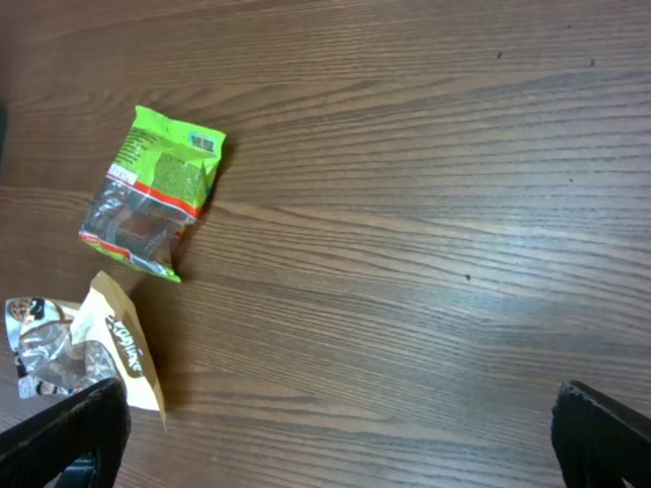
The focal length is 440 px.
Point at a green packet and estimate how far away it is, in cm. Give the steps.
Location: (156, 189)
Endpoints: (126, 264), (176, 120)
Apparent size = sqrt((176 - 126)^2 + (264 - 120)^2) = 152 px
True size ≈ 15.6 cm
Depth = focal length * true size / apparent size = 440 * 15.6 / 152 = 45.2 cm
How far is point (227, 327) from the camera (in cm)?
42.6
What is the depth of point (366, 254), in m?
0.379
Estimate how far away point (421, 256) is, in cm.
36.1
